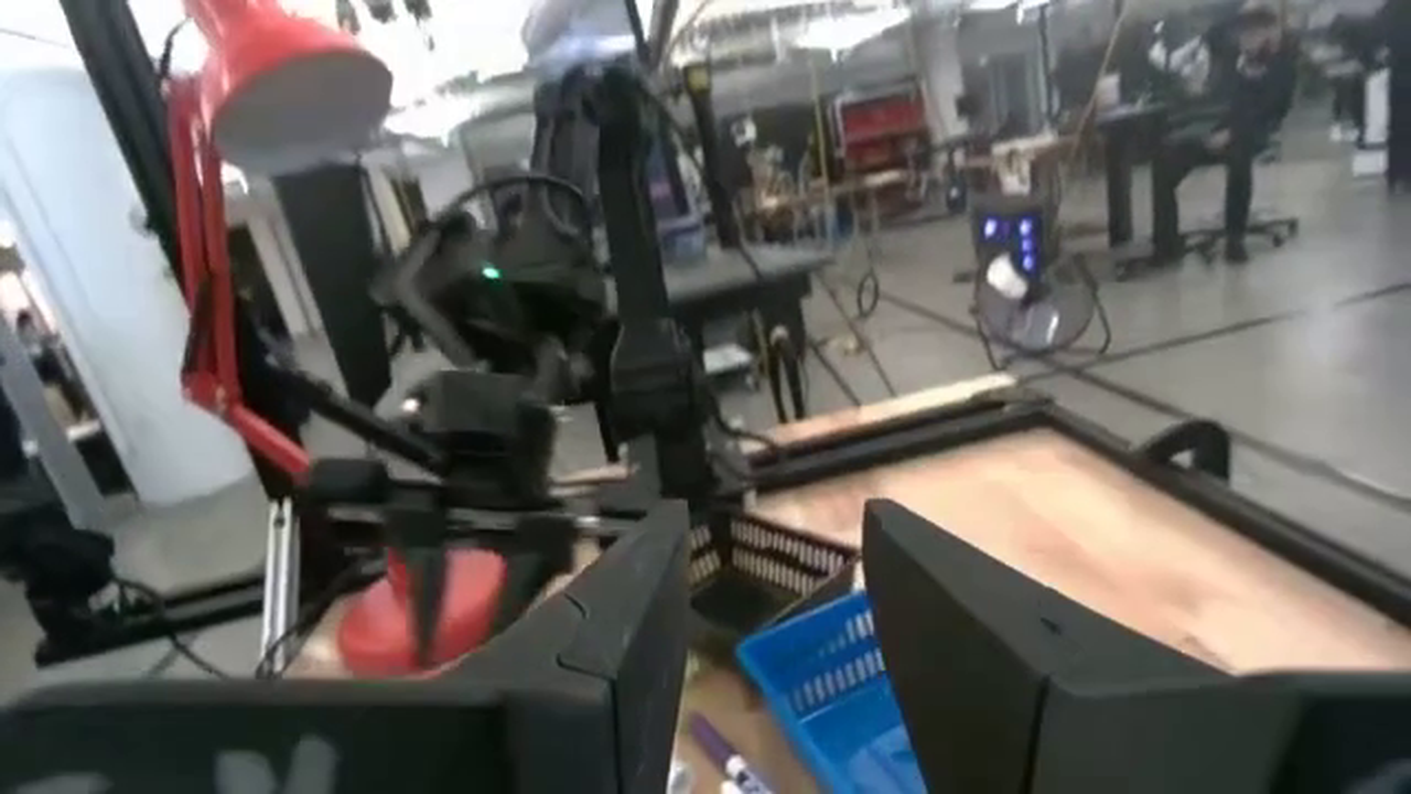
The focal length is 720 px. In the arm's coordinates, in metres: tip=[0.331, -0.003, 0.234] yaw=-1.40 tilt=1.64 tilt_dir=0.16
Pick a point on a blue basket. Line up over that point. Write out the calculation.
Blue basket: at (816, 651)
Where the gripper would land: below the image
Error right in the image ≈ 0.018 m
Error up in the image ≈ 0.256 m
Image right, in the arm's axes = (cos(yaw), sin(yaw)) = (cos(-1.40), sin(-1.40)) = (0.170, -0.985)
Image up, in the arm's axes = (-sin(yaw), cos(yaw)) = (0.985, 0.170)
Move = error right × image right + error up × image up = 0.018 × (0.170, -0.985) + 0.256 × (0.985, 0.170) = (0.255, 0.026) m
Target = tip + move = (0.331, -0.003) + (0.255, 0.026) = (0.586, 0.023) m
Distance to move = √(0.255² + 0.026²) = 0.256 m
Lined up before the move (within 0.02 m)? 0.256 ≥ 0.02, so no
